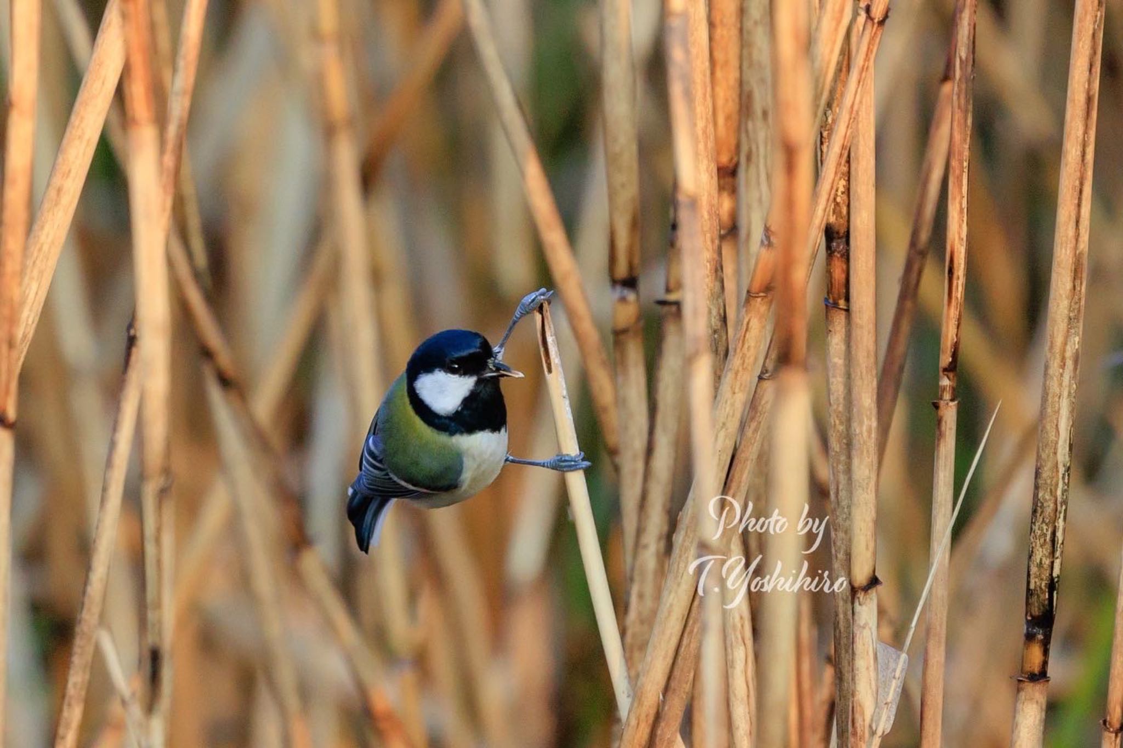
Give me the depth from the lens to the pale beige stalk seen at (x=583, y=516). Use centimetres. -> 40.5 centimetres.
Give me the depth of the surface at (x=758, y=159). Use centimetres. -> 40.5 centimetres.
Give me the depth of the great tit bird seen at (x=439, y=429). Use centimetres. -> 52.9 centimetres.
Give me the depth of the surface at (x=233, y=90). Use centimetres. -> 63.6 centimetres.
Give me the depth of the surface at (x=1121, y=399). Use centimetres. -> 64.8 centimetres.
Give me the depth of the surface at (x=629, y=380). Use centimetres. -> 45.4 centimetres.
